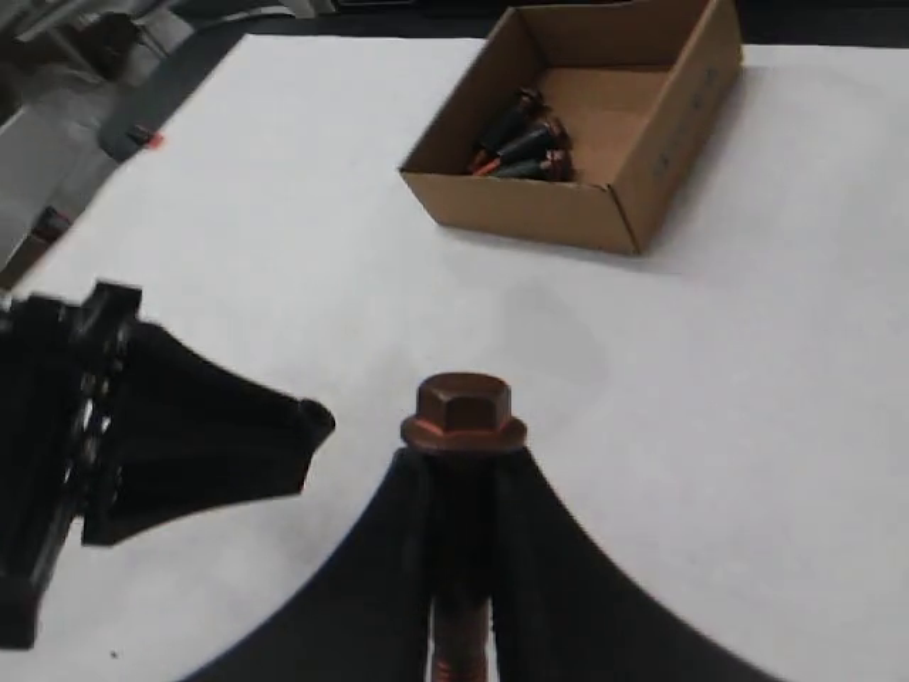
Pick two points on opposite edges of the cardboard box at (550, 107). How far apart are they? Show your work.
True span ≈ 16.0 cm
Edge pixels: (452, 93), (711, 132)
Apparent span = √((711 − 452)² + (132 − 93)²) = 262 px
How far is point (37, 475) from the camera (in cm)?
20.9
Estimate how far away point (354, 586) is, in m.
0.081
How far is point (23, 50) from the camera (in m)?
2.196
